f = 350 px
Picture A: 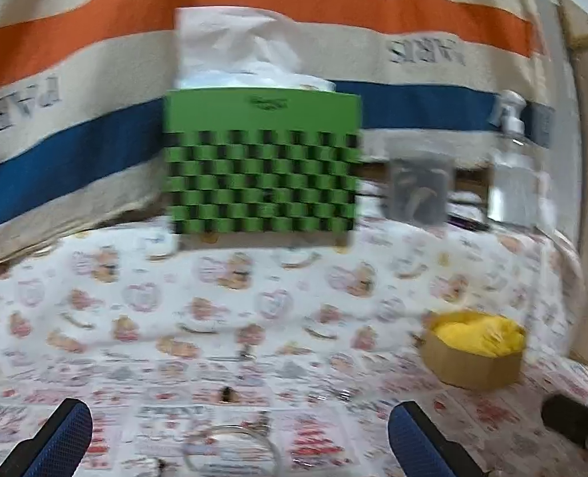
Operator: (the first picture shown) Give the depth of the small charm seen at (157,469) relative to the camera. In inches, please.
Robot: 7.0in, roughly.
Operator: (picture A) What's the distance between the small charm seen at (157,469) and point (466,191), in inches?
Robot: The distance is about 21.2in.
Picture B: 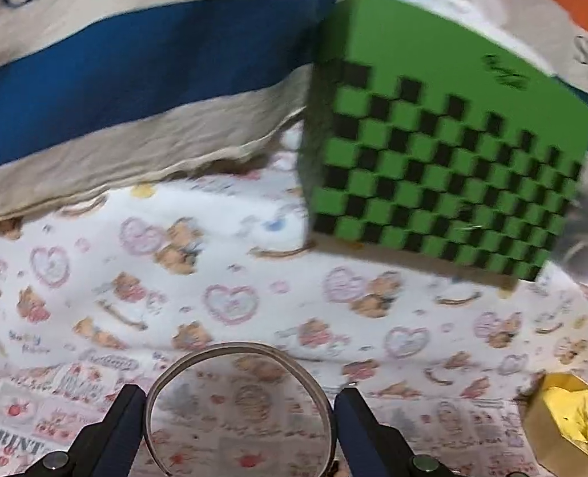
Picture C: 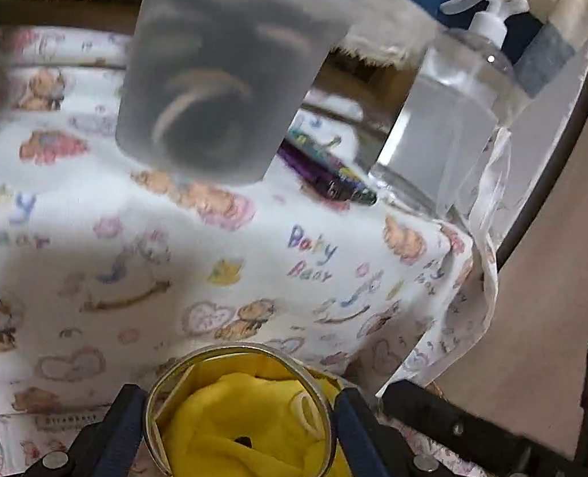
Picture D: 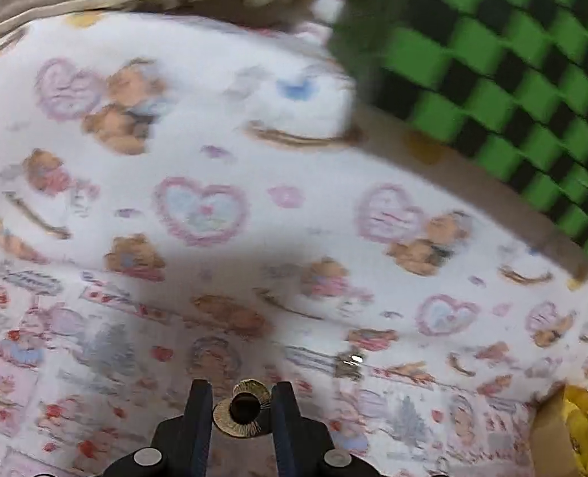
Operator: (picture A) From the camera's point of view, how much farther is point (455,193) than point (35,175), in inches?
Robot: By about 9.3in.
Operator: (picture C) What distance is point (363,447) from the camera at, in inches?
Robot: 3.1in or so.
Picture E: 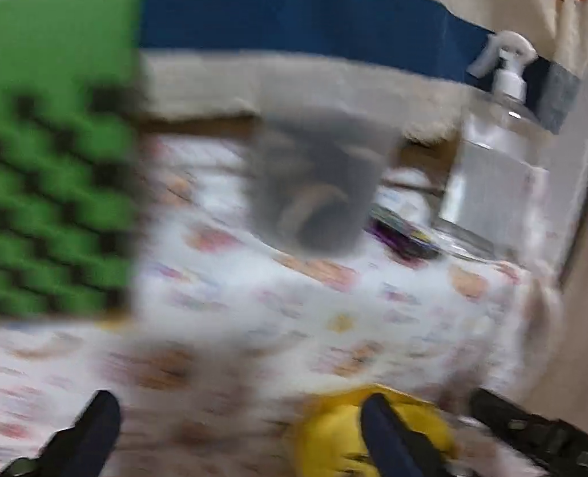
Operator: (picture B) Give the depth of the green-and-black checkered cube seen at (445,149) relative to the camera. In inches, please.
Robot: It's 6.5in away.
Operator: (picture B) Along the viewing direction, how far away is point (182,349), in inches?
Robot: Roughly 9.2in.
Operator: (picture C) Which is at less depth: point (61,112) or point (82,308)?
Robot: Point (82,308) is closest.
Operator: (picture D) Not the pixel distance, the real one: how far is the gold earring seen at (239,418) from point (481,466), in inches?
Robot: About 7.1in, straight-line.
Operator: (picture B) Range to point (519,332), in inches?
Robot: That's 9.8in.
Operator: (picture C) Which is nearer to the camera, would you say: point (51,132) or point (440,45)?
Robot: The closer one is point (51,132).
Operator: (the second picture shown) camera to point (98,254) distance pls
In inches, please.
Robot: Looks like 7.8in.
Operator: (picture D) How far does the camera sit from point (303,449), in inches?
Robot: Maybe 2.9in.
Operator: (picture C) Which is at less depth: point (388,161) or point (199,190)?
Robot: Closer: point (199,190)
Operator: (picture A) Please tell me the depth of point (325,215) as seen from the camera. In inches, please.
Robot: Estimated at 12.6in.
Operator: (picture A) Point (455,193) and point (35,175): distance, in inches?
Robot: Looks like 21.1in.
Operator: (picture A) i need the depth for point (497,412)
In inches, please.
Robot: 9.9in.
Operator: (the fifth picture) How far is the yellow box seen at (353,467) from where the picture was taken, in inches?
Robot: Approximately 7.9in.
